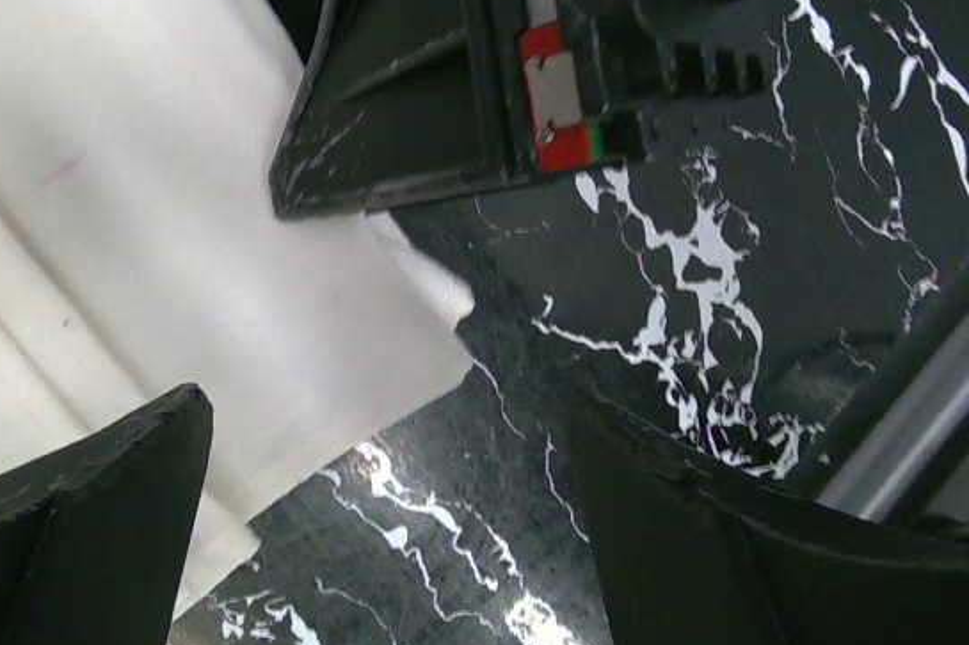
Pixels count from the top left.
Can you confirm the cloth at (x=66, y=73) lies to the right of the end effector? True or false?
false

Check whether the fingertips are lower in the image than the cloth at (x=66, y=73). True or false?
true

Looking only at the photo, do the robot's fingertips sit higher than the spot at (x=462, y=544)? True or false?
true

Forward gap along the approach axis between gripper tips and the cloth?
~0.074 m

